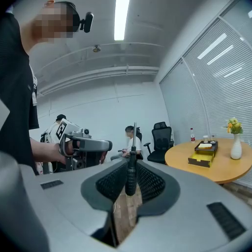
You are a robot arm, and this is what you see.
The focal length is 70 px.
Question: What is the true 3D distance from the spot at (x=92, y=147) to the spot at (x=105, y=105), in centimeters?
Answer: 213.7 centimeters

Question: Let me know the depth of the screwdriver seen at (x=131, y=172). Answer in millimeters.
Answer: 99 millimeters

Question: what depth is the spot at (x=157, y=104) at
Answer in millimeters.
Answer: 2165 millimeters

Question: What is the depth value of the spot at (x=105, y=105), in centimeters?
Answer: 212.7 centimeters

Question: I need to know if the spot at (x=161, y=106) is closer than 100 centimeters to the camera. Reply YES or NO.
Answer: NO

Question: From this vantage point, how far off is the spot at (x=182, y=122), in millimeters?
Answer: 1449 millimeters

